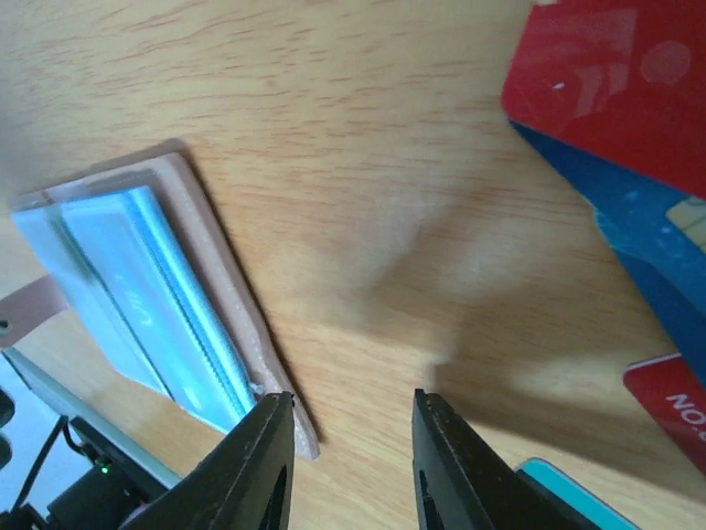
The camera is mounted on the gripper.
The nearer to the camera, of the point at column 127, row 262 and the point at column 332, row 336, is the point at column 332, row 336.
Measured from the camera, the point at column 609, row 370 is 6.8 centimetres away.
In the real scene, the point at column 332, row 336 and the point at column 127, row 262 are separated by 7.2 centimetres, point to point.
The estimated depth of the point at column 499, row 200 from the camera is 6.5 centimetres.
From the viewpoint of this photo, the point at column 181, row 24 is 8.4 centimetres away.
